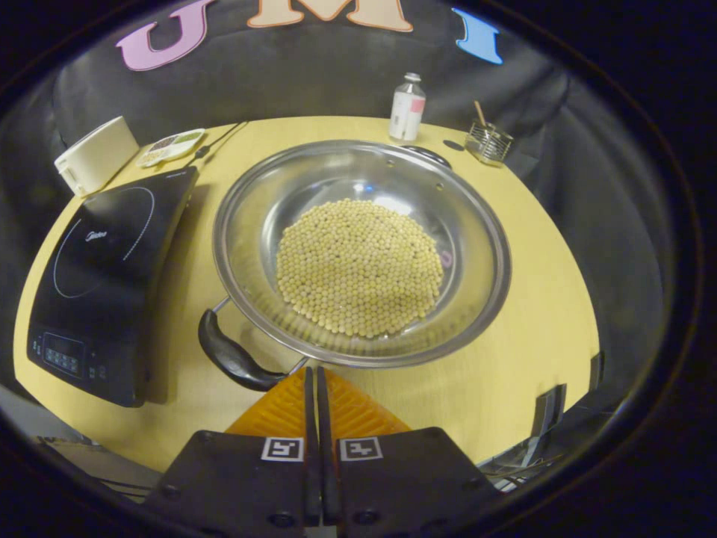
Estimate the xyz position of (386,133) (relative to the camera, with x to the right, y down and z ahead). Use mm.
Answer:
(79, -346, 463)

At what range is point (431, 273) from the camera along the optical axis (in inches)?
9.31

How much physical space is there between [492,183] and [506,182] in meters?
0.06

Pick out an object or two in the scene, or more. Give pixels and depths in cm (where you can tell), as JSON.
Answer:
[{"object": "table", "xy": [536, 328]}, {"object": "pot", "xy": [252, 224], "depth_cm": 20.8}]

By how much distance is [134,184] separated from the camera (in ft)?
0.71

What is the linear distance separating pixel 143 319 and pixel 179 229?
0.553 feet

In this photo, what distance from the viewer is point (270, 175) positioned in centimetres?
21.9

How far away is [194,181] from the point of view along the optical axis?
0.817 feet

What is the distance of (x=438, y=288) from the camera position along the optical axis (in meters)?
0.23

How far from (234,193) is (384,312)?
18.5 cm

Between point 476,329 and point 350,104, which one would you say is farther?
point 350,104

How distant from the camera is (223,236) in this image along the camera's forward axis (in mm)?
166

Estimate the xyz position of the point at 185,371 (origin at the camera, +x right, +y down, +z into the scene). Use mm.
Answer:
(-157, 111, 161)

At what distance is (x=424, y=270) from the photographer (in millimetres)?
237

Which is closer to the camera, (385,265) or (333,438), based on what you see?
(333,438)

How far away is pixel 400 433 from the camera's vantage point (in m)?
0.07

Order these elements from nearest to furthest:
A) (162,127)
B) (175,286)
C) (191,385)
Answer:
(191,385) → (175,286) → (162,127)

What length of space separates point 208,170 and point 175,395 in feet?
1.31
